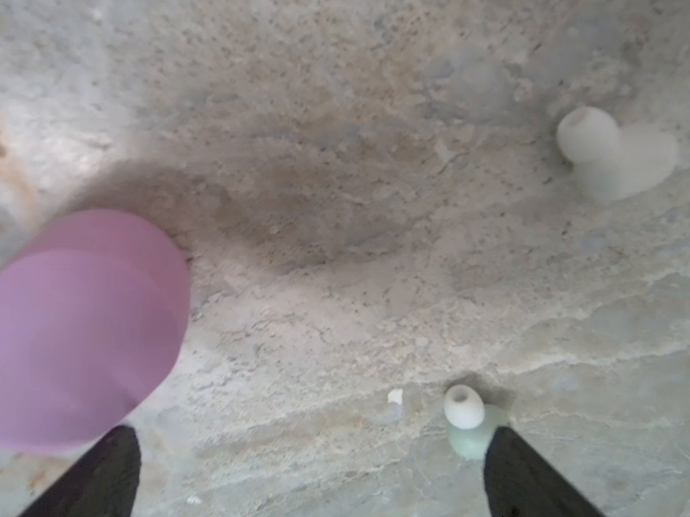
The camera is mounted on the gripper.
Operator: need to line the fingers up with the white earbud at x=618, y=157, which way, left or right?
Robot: right
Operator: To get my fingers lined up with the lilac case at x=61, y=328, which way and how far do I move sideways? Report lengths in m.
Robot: left 0.048 m
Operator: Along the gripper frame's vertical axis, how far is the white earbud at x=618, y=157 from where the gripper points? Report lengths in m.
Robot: up 0.055 m
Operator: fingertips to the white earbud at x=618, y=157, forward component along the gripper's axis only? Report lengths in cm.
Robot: about 2.9 cm
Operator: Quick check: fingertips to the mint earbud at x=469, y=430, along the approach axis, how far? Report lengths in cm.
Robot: about 2.8 cm
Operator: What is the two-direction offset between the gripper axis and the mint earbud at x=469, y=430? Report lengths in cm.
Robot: right 5.2 cm, then down 3.2 cm
